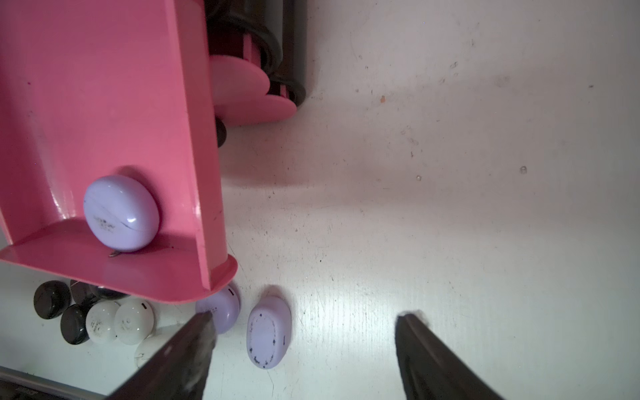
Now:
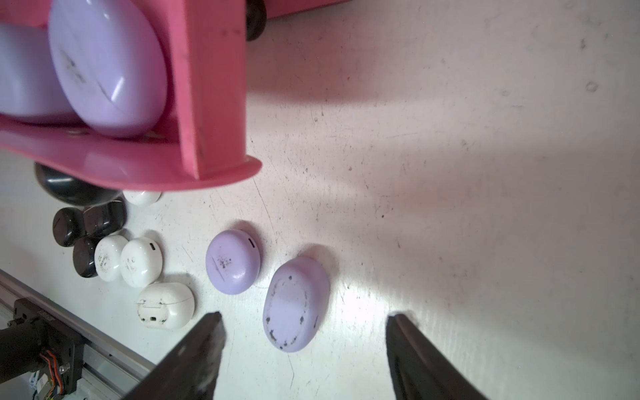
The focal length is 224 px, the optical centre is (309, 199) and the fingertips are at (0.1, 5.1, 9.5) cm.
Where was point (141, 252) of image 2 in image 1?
[134, 312]
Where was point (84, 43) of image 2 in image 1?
[110, 208]
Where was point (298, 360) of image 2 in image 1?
[275, 373]
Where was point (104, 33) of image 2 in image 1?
[121, 199]
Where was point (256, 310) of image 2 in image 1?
[240, 342]
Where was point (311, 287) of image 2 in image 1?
[277, 317]
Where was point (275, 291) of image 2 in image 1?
[252, 327]
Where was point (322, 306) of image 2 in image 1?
[288, 330]
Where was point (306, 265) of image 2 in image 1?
[272, 302]
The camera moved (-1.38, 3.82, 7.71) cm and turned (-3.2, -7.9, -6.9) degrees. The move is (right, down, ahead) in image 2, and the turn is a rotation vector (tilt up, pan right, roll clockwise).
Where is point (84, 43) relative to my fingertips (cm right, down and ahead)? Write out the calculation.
Same point in image 1: (110, 208)
Lens distortion: small, but non-square pixels can throw off triangulation
Depth by eye ≈ 8.3 cm
Right of the camera ≈ -8.4 cm
Down from the camera ≈ -5.4 cm
Offset = (right, down, depth) − fingertips = (-8.4, -5.4, 8.3) − (0.1, 5.1, 9.5) = (-8.5, -10.5, -1.2) cm
Between the fingers? no
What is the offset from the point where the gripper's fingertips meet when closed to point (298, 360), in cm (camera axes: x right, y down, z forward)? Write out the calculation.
Same point in image 1: (275, 373)
Lens distortion: small, but non-square pixels can throw off triangulation
Depth by eye ≈ 17.8 cm
Right of the camera ≈ -0.8 cm
Down from the camera ≈ 11.9 cm
Offset = (right, down, depth) − fingertips = (-0.8, 11.9, 17.8) − (0.1, 5.1, 9.5) = (-0.9, 6.8, 8.3) cm
Between the fingers? no
